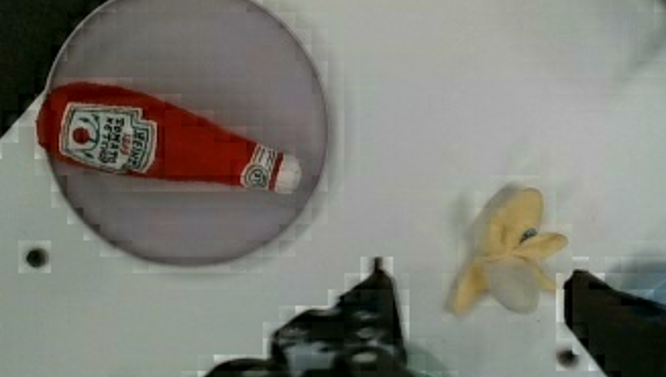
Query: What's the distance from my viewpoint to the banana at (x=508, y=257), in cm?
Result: 55.9cm
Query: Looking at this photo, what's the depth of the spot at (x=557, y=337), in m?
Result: 0.562m
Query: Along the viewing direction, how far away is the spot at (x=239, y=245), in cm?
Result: 55.9cm
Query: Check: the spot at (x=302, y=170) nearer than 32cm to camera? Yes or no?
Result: no
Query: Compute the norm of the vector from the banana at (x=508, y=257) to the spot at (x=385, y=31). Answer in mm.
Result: 234mm
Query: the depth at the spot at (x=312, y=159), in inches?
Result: 22.0in
